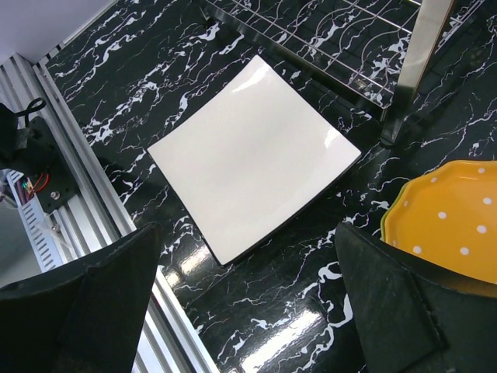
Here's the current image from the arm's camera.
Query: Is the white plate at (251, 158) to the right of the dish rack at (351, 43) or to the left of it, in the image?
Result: left
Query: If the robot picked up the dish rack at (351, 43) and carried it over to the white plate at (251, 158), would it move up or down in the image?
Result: down
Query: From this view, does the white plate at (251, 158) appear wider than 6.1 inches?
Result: Yes.
